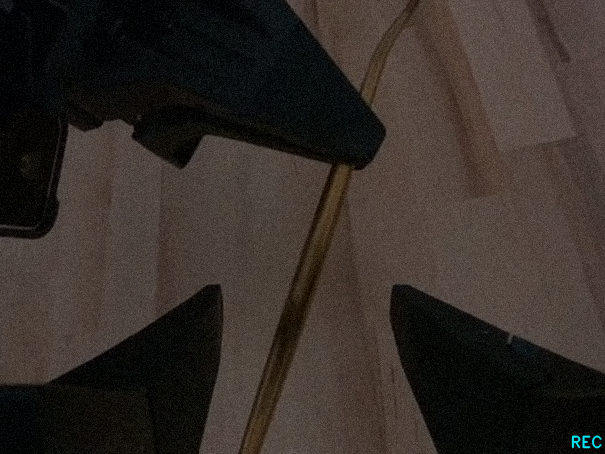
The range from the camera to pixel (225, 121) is 12.6 centimetres.
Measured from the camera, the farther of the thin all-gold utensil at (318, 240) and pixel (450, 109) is pixel (450, 109).
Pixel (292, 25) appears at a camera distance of 10.6 centimetres.
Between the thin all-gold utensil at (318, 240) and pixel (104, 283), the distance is 23.7 centimetres.
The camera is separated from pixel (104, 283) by 29.4 centimetres.
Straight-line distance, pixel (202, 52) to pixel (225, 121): 2.5 centimetres.
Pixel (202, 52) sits 10.5 centimetres from the camera.
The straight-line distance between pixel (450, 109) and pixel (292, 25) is 19.2 centimetres.
